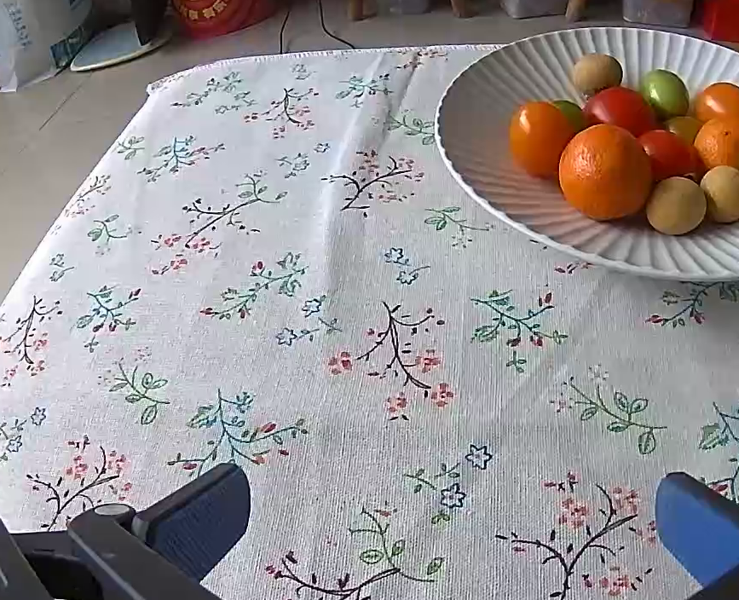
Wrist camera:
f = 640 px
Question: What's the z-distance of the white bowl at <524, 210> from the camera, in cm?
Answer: Around 25.1 centimeters.

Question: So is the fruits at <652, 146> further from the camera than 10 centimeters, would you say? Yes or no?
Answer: yes

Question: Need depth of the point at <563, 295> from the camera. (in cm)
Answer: Looks like 26.0 centimeters.

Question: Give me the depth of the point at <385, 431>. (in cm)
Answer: It's 23.1 centimeters away.

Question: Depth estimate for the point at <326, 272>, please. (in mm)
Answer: Roughly 289 millimeters.

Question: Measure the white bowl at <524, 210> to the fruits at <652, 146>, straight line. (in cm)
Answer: Roughly 7.3 centimeters.

